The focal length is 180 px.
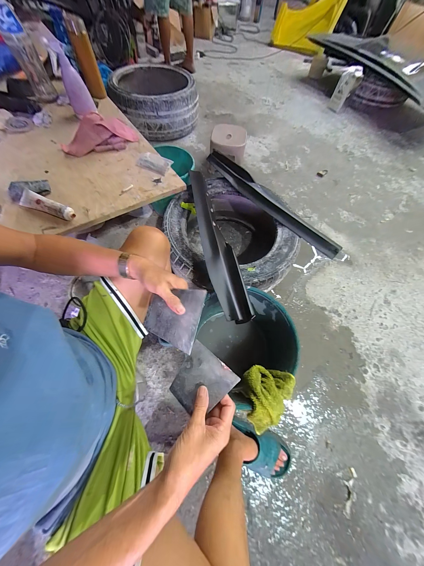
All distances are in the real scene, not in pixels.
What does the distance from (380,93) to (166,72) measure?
77.15 inches

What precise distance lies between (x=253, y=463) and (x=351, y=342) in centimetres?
62.2

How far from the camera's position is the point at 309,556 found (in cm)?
52.3

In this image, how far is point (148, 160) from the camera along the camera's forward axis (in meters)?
0.65

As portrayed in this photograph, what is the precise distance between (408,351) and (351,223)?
0.74 metres

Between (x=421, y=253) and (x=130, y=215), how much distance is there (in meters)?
1.70

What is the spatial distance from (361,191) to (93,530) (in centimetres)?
183.0

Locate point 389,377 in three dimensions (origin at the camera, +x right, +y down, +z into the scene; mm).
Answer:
(734, 389, 747)

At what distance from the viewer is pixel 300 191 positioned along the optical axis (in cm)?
121.2

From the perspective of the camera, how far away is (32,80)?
0.71 metres

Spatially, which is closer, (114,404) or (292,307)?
(114,404)

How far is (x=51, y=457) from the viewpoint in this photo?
0.706 feet

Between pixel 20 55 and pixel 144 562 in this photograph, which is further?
pixel 20 55

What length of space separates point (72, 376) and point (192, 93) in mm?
1794

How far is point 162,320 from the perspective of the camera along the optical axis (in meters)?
0.32

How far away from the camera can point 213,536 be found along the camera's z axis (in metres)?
0.32

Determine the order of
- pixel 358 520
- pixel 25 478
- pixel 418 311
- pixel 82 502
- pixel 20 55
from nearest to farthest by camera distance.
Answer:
pixel 25 478 < pixel 82 502 < pixel 358 520 < pixel 20 55 < pixel 418 311

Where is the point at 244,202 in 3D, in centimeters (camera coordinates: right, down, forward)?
(18.1, -44.7, 101.0)

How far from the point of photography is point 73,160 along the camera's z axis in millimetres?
633

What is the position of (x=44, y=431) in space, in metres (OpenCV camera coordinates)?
(-0.198, 0.176, 0.214)

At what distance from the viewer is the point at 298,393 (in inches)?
27.47

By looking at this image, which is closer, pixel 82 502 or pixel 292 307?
pixel 82 502

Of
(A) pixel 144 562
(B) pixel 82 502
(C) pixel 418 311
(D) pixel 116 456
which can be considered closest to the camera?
(A) pixel 144 562
